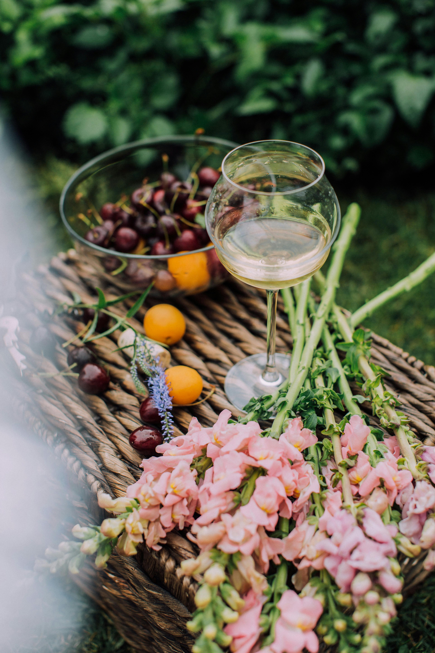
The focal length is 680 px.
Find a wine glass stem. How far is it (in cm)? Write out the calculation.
Pixel: (271, 345)
Opposite edges: (271, 383), (272, 290)
Apparent span = sqrt((272 - 271)^2 + (383 - 290)^2) = 93 px
Physical span: about 7.4 cm
Distance from the camera = focal length * physical span / apparent span = 680 * 7.4 / 93 = 54.1 cm
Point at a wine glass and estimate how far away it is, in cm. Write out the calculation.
Pixel: (270, 238)
Opposite edges: (242, 407), (280, 140)
Apparent span = sqrt((280 - 242)^2 + (407 - 140)^2) = 270 px
Physical span: about 19.7 cm
Distance from the camera = focal length * physical span / apparent span = 680 * 19.7 / 270 = 49.6 cm
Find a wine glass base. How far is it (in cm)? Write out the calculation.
Pixel: (252, 379)
Opposite edges: (225, 394), (290, 356)
Apparent span = sqrt((290 - 225)^2 + (394 - 356)^2) = 75 px
Physical span: about 6.2 cm
Distance from the camera = focal length * physical span / apparent span = 680 * 6.2 / 75 = 56.2 cm
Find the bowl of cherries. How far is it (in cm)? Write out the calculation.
Pixel: (147, 215)
Opposite edges: (119, 286), (180, 136)
Apparent span = sqrt((180 - 119)^2 + (286 - 136)^2) = 162 px
Physical span: about 15.3 cm
Distance from the camera = focal length * physical span / apparent span = 680 * 15.3 / 162 = 64.2 cm
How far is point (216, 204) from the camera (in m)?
0.492
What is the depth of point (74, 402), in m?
0.558
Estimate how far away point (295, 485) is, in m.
0.419
